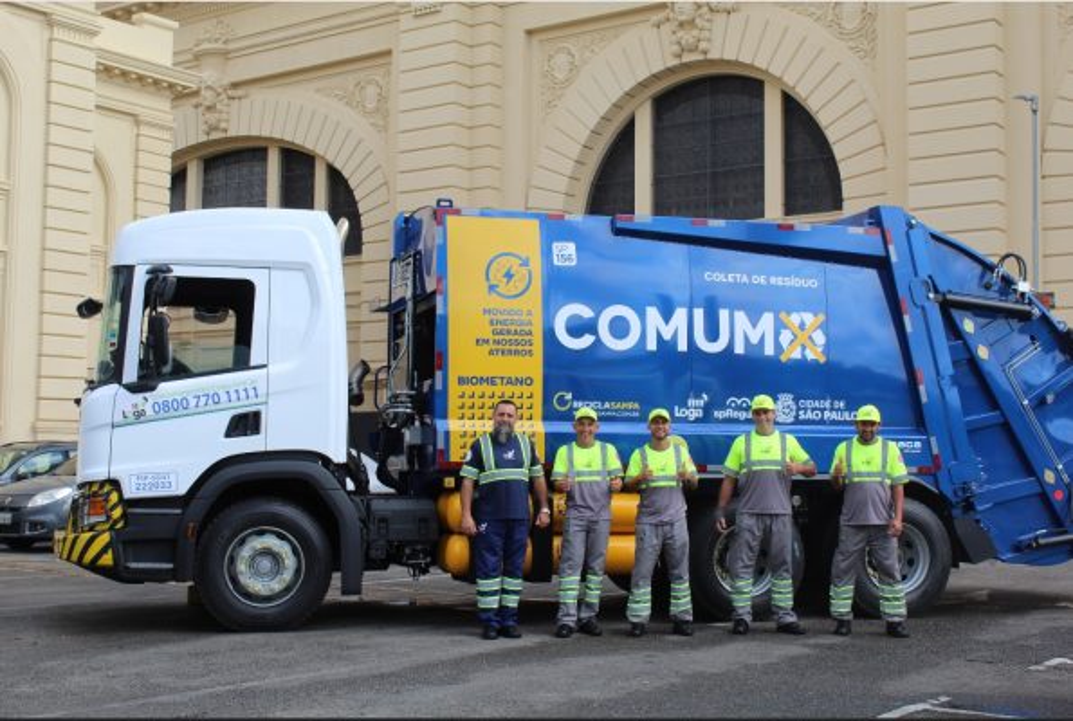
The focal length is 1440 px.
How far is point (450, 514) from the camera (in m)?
10.78
